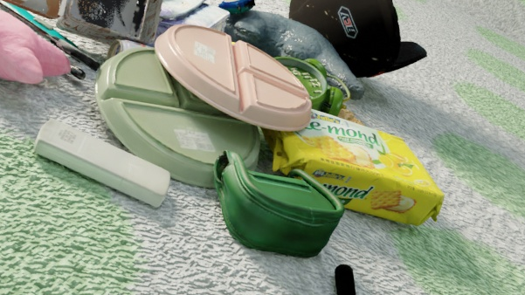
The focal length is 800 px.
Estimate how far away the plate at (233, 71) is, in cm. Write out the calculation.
Edges: (155, 39), (310, 116)
Real size across the line of sight ≈ 22.9 cm
Size in pixels = sqrt((310 - 155)^2 + (116 - 39)^2) = 173 px
Distance from the camera = focal length * real size / size in pixels = 800 * 22.9 / 173 = 105.9 cm
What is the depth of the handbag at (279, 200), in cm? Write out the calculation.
Edges: (214, 177), (344, 211)
Real size across the line of sight ≈ 14.9 cm
Size in pixels = sqrt((344 - 214)^2 + (211 - 177)^2) = 134 px
Distance from the camera = focal length * real size / size in pixels = 800 * 14.9 / 134 = 89.0 cm
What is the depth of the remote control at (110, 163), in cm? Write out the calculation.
Edges: (37, 133), (167, 192)
Real size across the line of sight ≈ 15.2 cm
Size in pixels = sqrt((167 - 37)^2 + (192 - 133)^2) = 143 px
Distance from the camera = focal length * real size / size in pixels = 800 * 15.2 / 143 = 85.0 cm
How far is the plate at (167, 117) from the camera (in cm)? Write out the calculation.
Edges: (109, 58), (254, 167)
Real size across the line of sight ≈ 22.5 cm
Size in pixels = sqrt((254 - 109)^2 + (167 - 58)^2) = 181 px
Distance from the camera = focal length * real size / size in pixels = 800 * 22.5 / 181 = 99.4 cm
